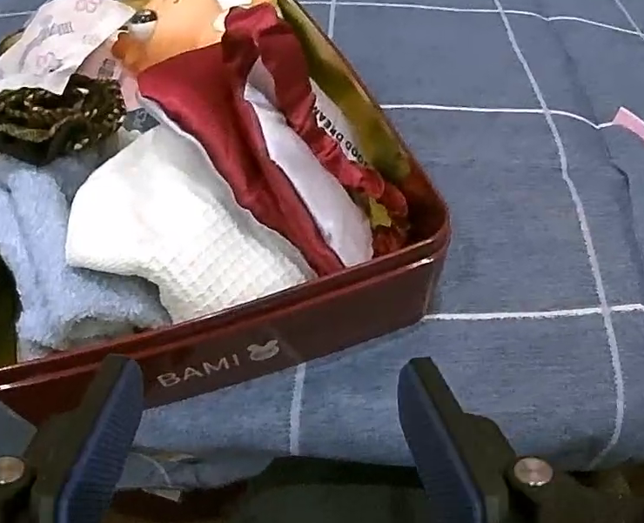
Subtracting the depth of the dark scrunchie near <43, 120> from that of the spot at <429, 56> gives 13.0cm.
The range from the camera to the red tin near <278, 347> is 18.7cm.
The blue checked bedcover near <496, 107> is at a depth of 28.7cm.
The camera is separated from the spot at <511, 39> by 33.3cm.
The z-distance from the camera to the spot at <485, 395> is 19.1cm.
The range from the camera to the spot at <451, 75> is 30.5cm.
